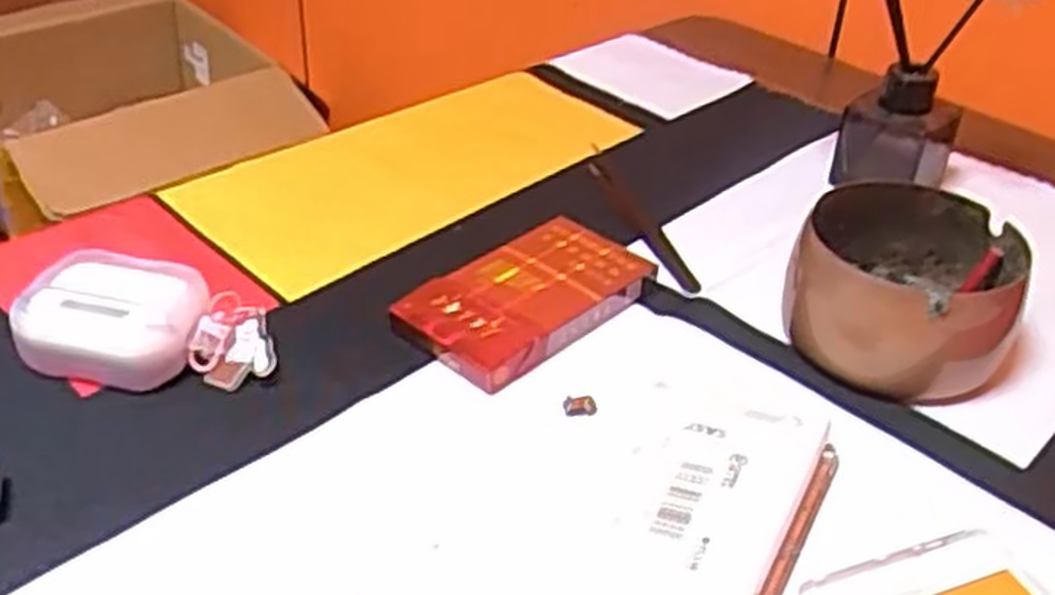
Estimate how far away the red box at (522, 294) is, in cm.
43.3
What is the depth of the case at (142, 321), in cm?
39.8
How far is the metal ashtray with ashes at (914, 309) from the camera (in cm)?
42.1
